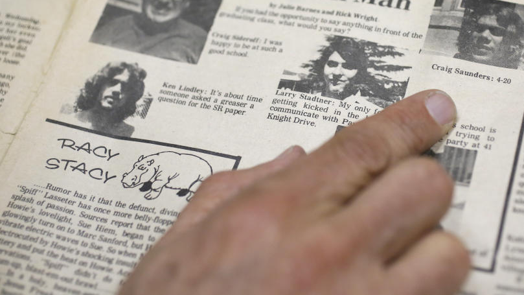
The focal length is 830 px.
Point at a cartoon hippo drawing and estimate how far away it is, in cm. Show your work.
Position in the image: (168, 174)
Endpoints: (121, 179), (212, 170)
Span in the image = √((212 - 121)² + (179 - 170)²) = 91 px
True span ≈ 3.7 cm
Distance from the camera = focal length × true span / span in the image = 830 × 3.7 / 91 = 33.7 cm
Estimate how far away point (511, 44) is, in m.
0.344
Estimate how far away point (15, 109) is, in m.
0.359
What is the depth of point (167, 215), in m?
0.326
